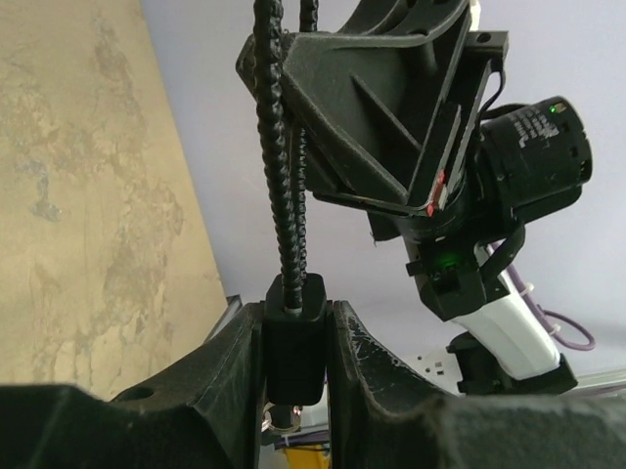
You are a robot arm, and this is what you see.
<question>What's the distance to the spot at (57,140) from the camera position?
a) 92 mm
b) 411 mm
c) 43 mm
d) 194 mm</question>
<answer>b</answer>
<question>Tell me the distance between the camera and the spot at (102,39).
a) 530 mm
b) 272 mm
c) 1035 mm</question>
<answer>a</answer>
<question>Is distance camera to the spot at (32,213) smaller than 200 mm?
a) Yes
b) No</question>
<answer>b</answer>
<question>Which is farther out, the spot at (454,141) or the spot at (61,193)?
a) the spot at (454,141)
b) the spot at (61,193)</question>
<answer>b</answer>
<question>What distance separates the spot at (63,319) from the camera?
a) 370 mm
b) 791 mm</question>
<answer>a</answer>
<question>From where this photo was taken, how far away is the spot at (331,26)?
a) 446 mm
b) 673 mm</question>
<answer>b</answer>
